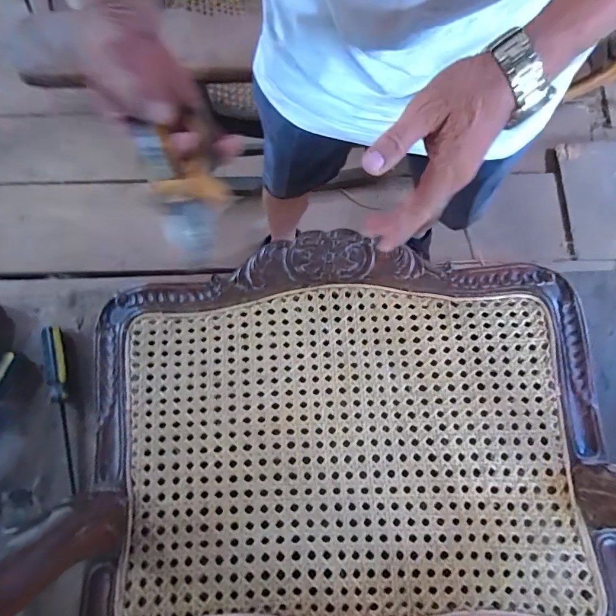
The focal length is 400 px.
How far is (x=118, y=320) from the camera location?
0.451m

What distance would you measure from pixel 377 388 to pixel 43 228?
1.206 meters

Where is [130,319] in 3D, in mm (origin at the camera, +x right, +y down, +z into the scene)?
(-200, 13, 451)

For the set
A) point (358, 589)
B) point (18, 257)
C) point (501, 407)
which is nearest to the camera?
point (358, 589)

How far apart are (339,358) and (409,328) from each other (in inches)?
3.29

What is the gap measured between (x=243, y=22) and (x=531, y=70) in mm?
937

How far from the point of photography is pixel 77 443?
1.478ft

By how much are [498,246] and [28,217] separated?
1407 mm

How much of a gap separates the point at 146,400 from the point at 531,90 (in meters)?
0.444

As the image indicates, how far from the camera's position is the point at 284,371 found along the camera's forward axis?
0.429 metres

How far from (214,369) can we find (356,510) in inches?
7.91

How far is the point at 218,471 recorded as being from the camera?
0.402m

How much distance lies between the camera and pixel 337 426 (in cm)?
41.1

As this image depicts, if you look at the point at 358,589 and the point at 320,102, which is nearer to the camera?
the point at 358,589

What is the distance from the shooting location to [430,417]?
41.0 cm

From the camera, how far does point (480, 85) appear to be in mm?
295

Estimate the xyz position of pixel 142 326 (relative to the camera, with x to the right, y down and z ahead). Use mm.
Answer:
(-185, 20, 447)

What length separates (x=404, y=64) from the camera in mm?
439

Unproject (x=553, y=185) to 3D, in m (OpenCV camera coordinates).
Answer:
(0.760, -0.379, 1.242)

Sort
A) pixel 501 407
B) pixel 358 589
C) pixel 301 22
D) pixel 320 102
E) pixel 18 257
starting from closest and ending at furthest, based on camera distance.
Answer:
pixel 358 589 < pixel 501 407 < pixel 301 22 < pixel 320 102 < pixel 18 257

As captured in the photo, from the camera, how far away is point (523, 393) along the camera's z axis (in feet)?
1.360
